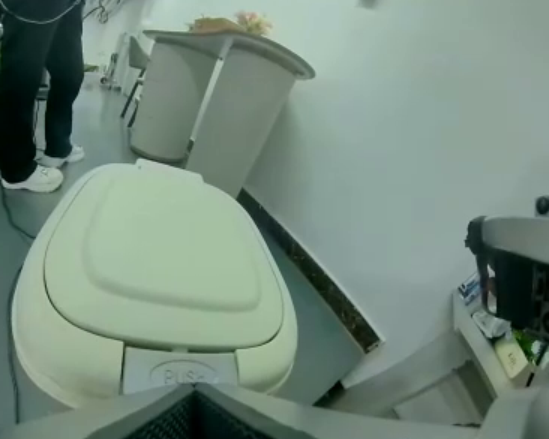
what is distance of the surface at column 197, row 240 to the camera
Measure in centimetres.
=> The distance between the lens and the surface at column 197, row 240 is 18.8 centimetres.
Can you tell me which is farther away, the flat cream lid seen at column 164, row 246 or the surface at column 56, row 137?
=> Out of the flat cream lid seen at column 164, row 246 and the surface at column 56, row 137, the one further from the camera is the surface at column 56, row 137.
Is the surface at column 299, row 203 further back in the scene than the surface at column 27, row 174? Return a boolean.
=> true
